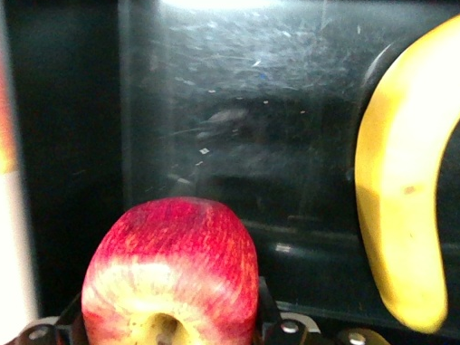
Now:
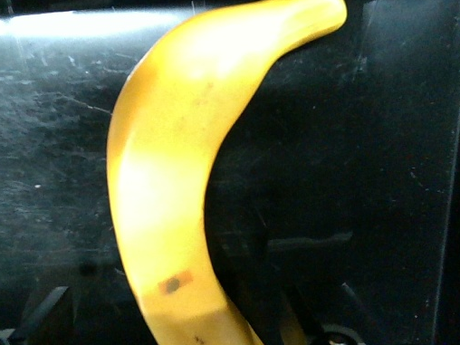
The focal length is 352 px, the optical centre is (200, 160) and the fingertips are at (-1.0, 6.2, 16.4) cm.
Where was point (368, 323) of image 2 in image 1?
out of view
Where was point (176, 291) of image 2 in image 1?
[410, 195]
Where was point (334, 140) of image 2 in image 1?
out of view
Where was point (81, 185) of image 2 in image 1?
[332, 117]
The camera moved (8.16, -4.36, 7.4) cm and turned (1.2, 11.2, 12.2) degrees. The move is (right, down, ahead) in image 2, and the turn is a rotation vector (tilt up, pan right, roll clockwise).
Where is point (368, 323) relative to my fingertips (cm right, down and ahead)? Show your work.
Match in image 1: out of view, so can't triangulate
Depth ≈ 18.2 cm
Right of the camera = (x − centre x) × depth / focal length = (368 − 200) × 18.2 / 352 = 8.7 cm
Down from the camera = (y − centre y) × depth / focal length = (323 − 160) × 18.2 / 352 = 8.4 cm
From the fingertips = (right, down, depth) − fingertips = (8.7, 8.4, 18.2) − (-1.0, 6.2, 16.4) = (9.7, 2.2, 1.8) cm
Would closing now pinch that exact spot? no
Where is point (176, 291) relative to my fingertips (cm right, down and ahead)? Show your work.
Match in image 1: (410, 195)
Lens distortion: small
With the camera's turn undone = (410, 195) rotated by (-1.2, -11.2, -12.2) degrees = (329, 165)
Disparity in x = 329 − 176 = 153 px
Pixels from centre = 329 − 200 = 129 px
Depth = (focal length × move right − pixels from centre × move ahead) / disparity = (352 × 8.16 − 129 × 7.4) / 153 = (2872.32 − 954.6) / 153 = 1917.72 / 153 = 12.5 cm
Right of the camera = (x − centre x) × depth / focal length = (176 − 200) × 12.5 / 352 = -0.9 cm
Down from the camera = (y − centre y) × depth / focal length = (291 − 160) × 12.5 / 352 = 4.7 cm
From the fingertips = (right, down, depth) − fingertips = (-0.9, 4.7, 12.5) − (-1.0, 6.2, 16.4) = (0.1, -1.5, -3.9) cm
Would closing now pinch that exact spot? no
